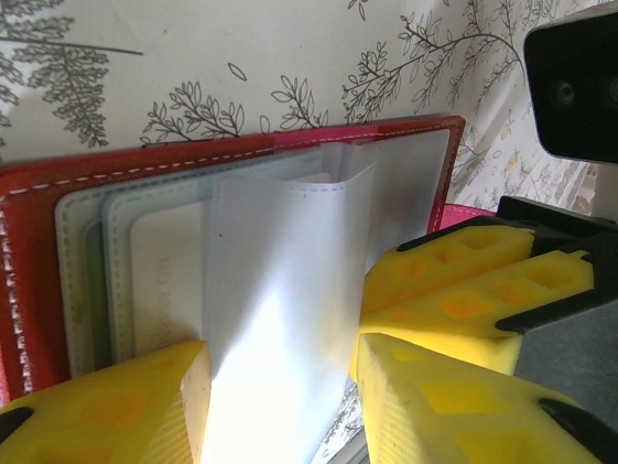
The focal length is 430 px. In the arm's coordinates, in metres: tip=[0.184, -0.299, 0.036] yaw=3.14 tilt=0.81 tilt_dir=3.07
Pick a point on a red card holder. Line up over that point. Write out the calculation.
Red card holder: at (14, 198)
Spot straight below the gripper: (252, 334)
Offset right in the picture ≈ -0.035 m
Offset up in the picture ≈ 0.047 m
Picture right, in the arm's axes = (cos(yaw), sin(yaw)) = (cos(3.14), sin(3.14)) = (-1.000, 0.002)
Picture up, in the arm's axes = (-sin(yaw), cos(yaw)) = (-0.002, -1.000)
Move = offset right × picture right + offset up × picture up = -0.035 × (-1.000, 0.002) + 0.047 × (-0.002, -1.000) = (0.035, -0.047) m
Goal = tip + move = (0.184, -0.299) + (0.035, -0.047) = (0.219, -0.346) m
Distance to move = √(0.035² + (-0.047)²) = 0.059 m
Lined up before the move (within 0.02 m)? 0.059 ≥ 0.02, so no
